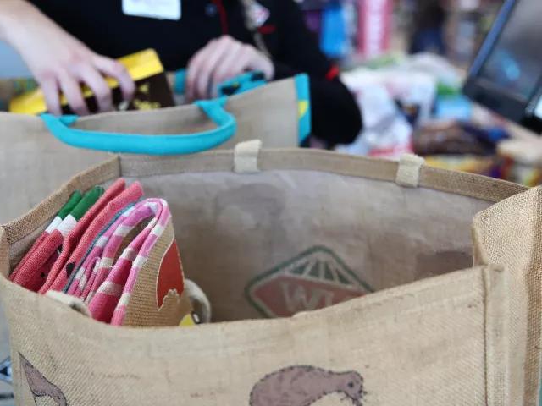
**Let me know the depth of the jute tote bag at column 45, row 161. Answer in a sentence.**
The camera sees the jute tote bag at column 45, row 161 at a depth of 105.5 cm.

**Let me know the depth of the bag handle loop at column 147, row 140. Answer in a sentence.**
The camera sees the bag handle loop at column 147, row 140 at a depth of 100.7 cm.

